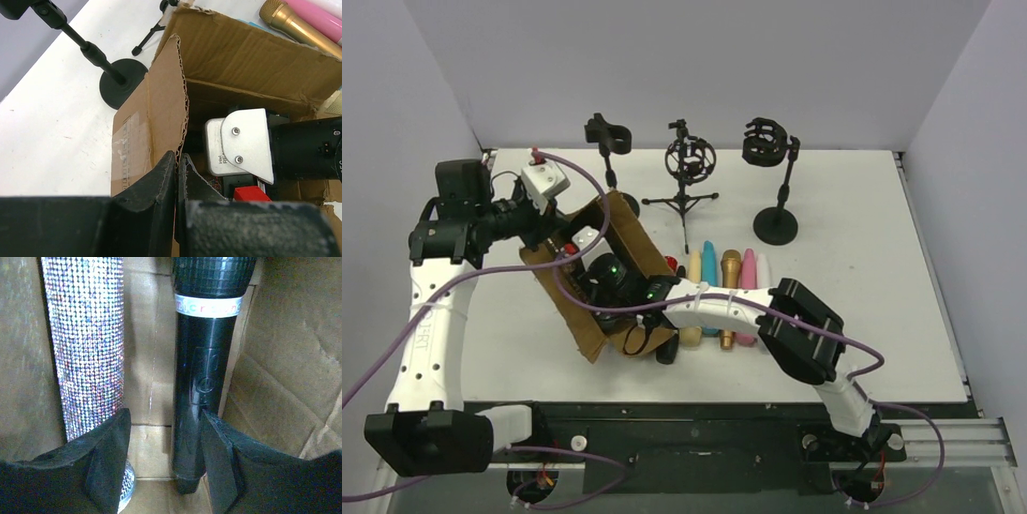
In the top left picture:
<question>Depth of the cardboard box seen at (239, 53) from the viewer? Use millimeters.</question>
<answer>201</answer>
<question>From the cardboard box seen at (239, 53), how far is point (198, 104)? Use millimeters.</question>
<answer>83</answer>
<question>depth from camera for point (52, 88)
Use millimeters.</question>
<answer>527</answer>
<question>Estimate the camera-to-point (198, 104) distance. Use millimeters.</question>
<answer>270</answer>
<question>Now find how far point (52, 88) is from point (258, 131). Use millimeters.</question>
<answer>497</answer>
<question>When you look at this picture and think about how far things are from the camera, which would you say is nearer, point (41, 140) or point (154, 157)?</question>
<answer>point (154, 157)</answer>
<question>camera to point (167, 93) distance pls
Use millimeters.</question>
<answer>162</answer>
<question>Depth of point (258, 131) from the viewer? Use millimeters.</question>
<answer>158</answer>
